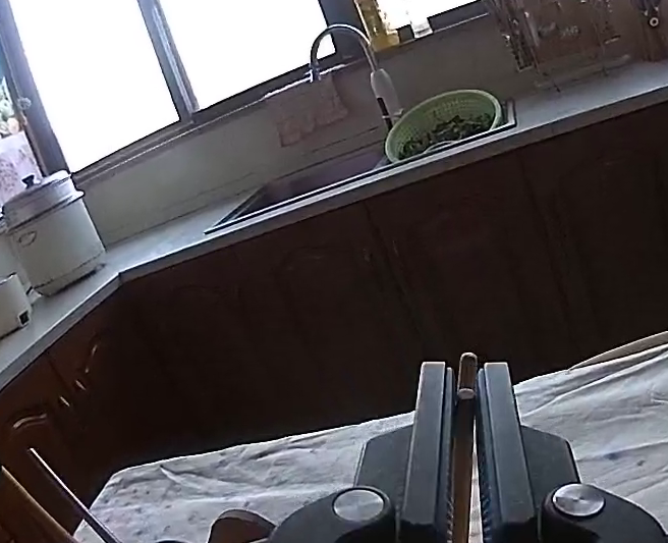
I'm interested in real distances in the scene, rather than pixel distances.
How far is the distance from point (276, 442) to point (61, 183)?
143.7 cm

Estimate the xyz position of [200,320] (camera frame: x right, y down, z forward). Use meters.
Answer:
(-0.349, 0.128, 1.601)

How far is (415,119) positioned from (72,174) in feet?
4.93

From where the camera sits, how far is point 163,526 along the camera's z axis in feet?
1.79

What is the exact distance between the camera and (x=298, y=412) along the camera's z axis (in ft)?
5.41

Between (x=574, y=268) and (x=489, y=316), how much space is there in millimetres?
226

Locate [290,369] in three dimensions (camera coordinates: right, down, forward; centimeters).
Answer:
(-11.4, 24.9, 159.5)

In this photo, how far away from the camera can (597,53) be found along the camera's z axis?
1.45m

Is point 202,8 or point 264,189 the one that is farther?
point 202,8

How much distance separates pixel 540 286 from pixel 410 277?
0.958 feet

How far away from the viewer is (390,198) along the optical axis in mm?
1348

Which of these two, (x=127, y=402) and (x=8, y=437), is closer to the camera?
(x=8, y=437)

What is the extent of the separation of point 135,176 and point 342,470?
1.90 m

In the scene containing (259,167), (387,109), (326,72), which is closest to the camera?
(387,109)

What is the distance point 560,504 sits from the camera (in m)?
0.07

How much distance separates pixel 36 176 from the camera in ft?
7.58

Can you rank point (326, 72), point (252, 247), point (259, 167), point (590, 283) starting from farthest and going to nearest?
point (259, 167) → point (326, 72) → point (252, 247) → point (590, 283)

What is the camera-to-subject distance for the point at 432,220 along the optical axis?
134.4 centimetres

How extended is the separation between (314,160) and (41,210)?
851mm

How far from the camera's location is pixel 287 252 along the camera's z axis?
146.0 centimetres

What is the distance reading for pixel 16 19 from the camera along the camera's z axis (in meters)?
2.25

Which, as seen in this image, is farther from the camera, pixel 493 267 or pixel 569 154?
pixel 493 267

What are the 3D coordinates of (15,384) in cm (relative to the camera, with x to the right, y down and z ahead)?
(-69.3, 24.9, 121.5)
